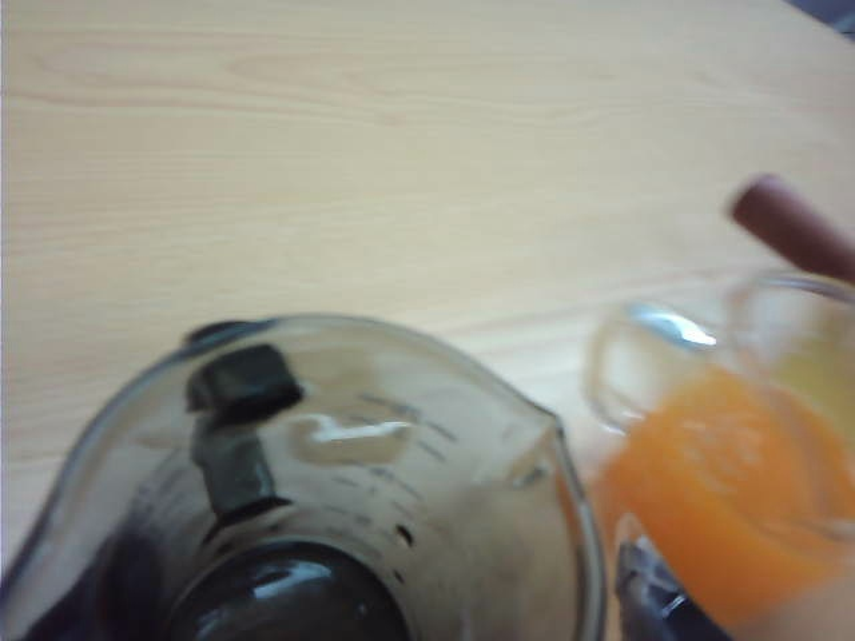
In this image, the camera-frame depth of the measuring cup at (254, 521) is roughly 123 millimeters.
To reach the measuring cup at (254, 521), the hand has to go left.
